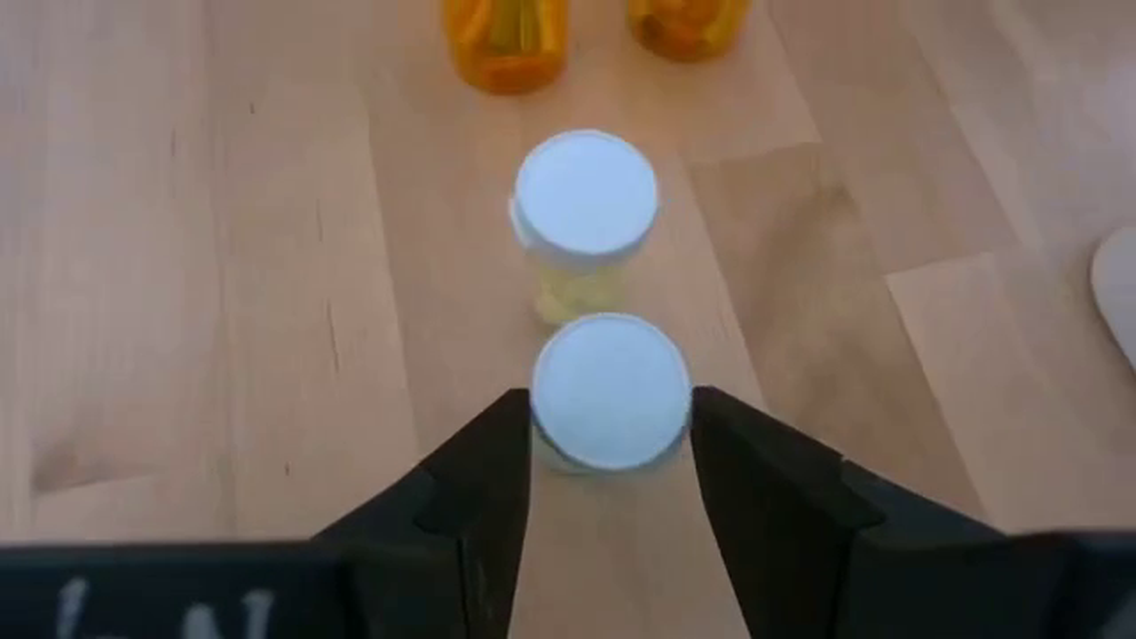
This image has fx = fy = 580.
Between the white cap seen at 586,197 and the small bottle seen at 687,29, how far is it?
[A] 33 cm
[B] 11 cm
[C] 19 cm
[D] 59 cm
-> [B]
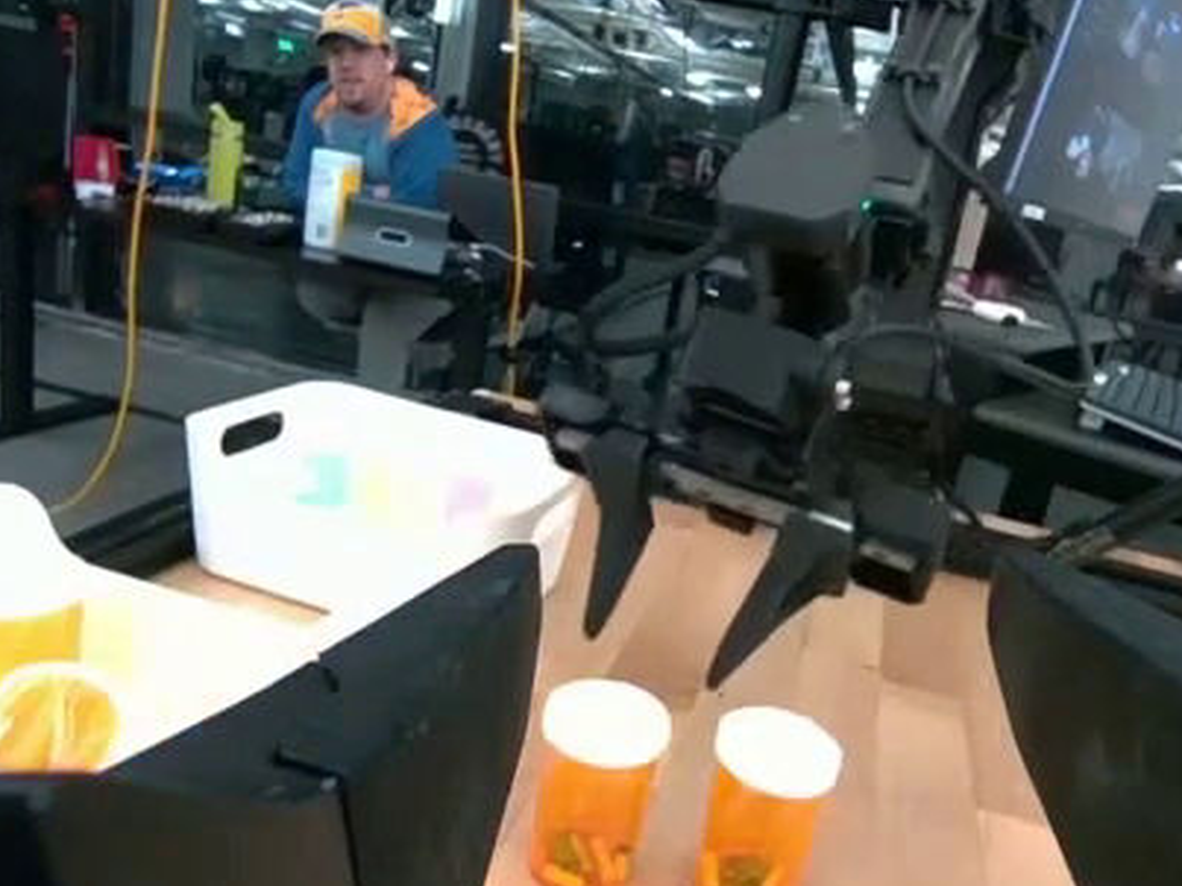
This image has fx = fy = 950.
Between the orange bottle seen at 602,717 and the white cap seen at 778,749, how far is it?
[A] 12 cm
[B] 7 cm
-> [B]
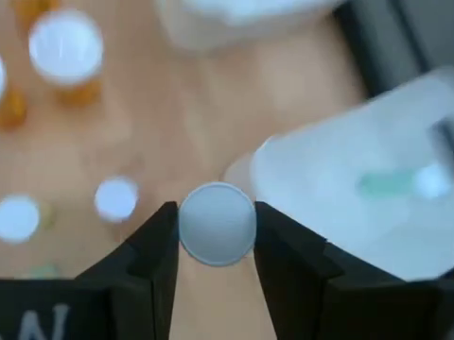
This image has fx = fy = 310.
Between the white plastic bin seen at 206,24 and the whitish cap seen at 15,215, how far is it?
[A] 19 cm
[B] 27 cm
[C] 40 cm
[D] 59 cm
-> [A]
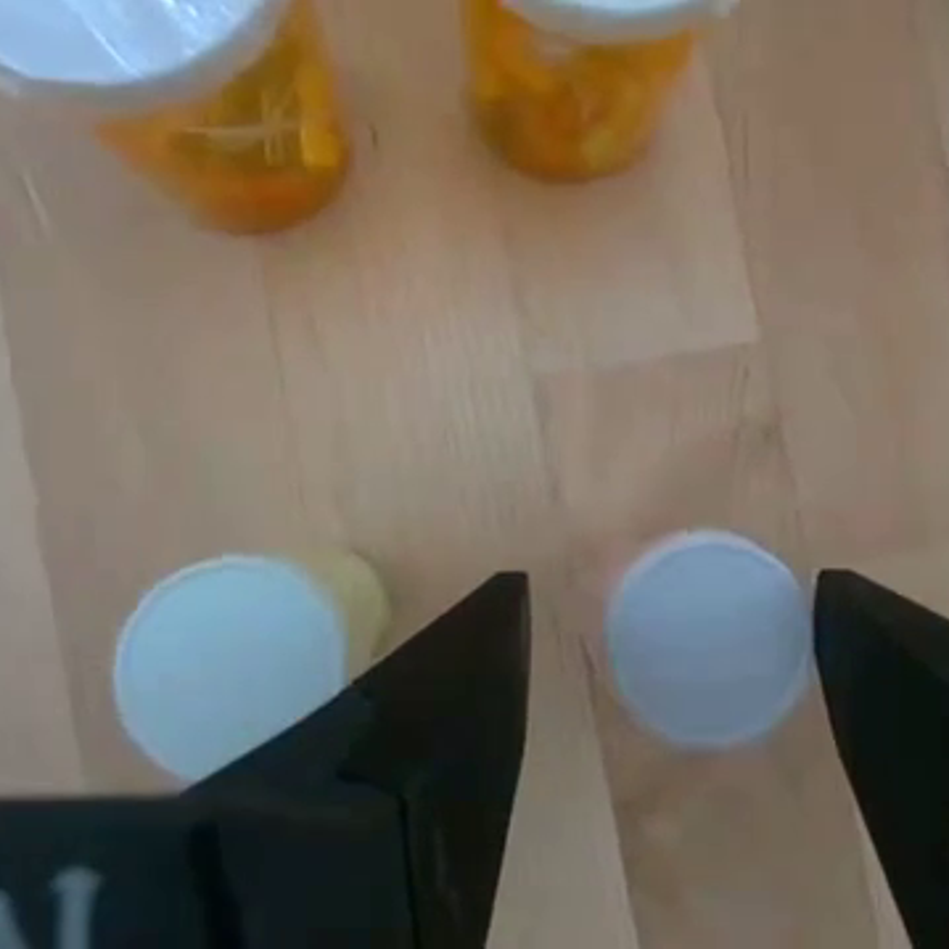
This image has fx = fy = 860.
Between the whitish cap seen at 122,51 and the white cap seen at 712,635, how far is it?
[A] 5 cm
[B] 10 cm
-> [B]
